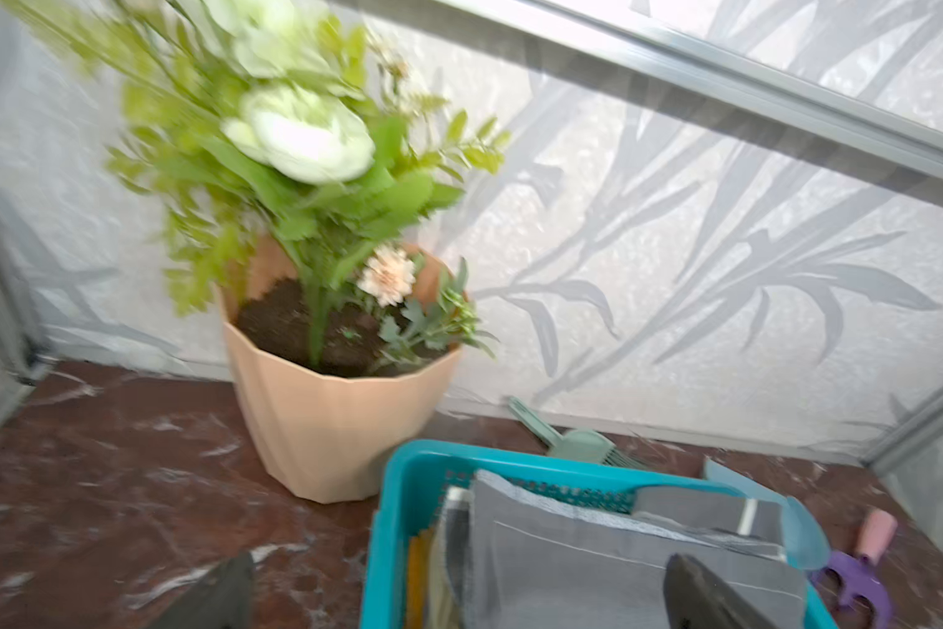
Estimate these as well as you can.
tool tip to the pot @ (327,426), distance please
A rough figure will do.
=> 9 in
Looking at this frame, should the TCP go left to align with the grey cloth @ (751,517)?
=> no
Does the TCP fall short of the grey cloth @ (751,517) after 10 in along its heading?
=> no
